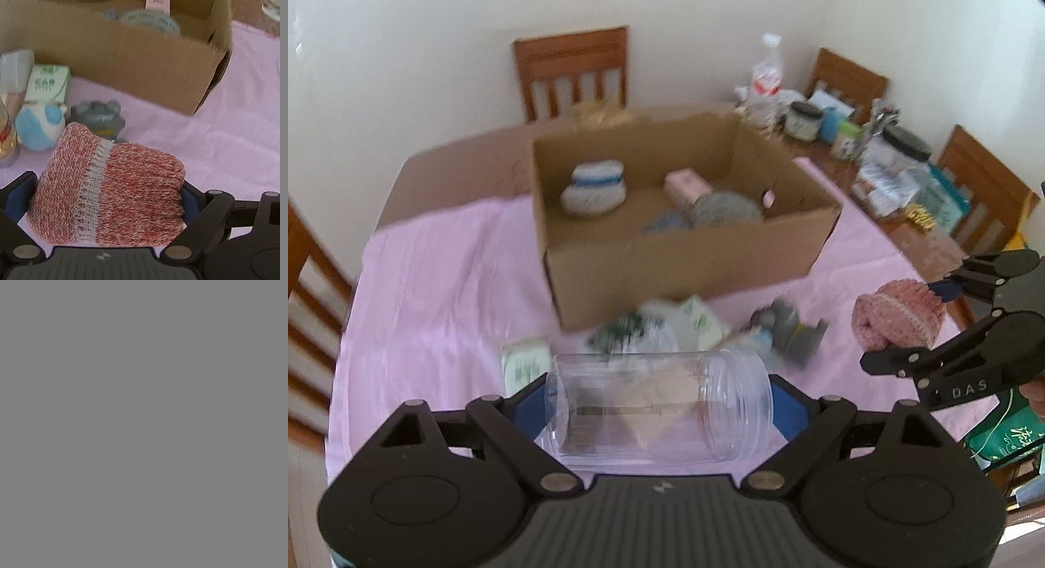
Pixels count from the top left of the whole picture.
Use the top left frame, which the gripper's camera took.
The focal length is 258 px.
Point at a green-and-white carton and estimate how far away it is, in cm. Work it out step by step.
Pixel: (48, 85)
Edge pixels: (28, 83), (68, 85)
Apparent size = √((68 − 28)² + (85 − 83)²) = 40 px
Actual size ≈ 4.5 cm
Distance = focal length × actual size / apparent size = 258 × 4.5 / 40 = 29.0 cm
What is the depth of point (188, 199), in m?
0.106
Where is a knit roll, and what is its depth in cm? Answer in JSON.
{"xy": [112, 185], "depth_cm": 11.2}
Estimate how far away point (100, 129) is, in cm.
23.5
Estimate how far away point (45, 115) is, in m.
0.228
